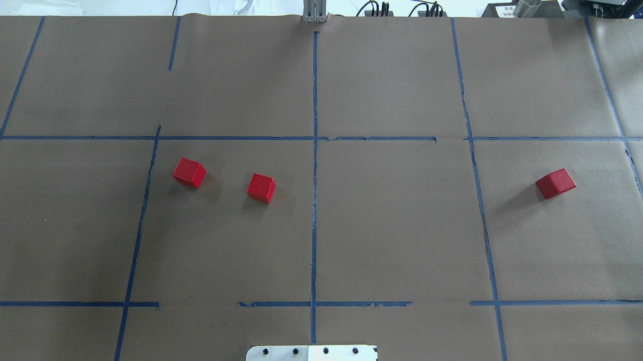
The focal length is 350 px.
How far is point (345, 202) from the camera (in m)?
0.839
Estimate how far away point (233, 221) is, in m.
0.819
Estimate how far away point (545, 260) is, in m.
0.792
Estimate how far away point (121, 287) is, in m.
0.763
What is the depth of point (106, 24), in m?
1.024
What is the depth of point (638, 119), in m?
0.928
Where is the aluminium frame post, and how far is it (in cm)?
(314, 11), 99.2 cm
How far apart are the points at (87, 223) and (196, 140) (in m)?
0.313
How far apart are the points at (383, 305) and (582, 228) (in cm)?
50.6
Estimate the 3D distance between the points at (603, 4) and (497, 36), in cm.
49.0
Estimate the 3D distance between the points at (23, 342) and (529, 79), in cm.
135.4
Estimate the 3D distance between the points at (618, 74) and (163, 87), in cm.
125.3
